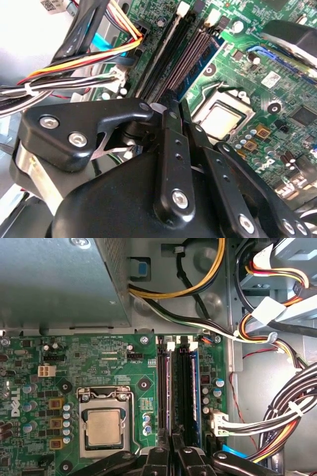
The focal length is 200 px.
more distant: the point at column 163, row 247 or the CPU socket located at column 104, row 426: the point at column 163, row 247
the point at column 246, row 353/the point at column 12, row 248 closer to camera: the point at column 12, row 248
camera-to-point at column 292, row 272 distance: 12.9 centimeters
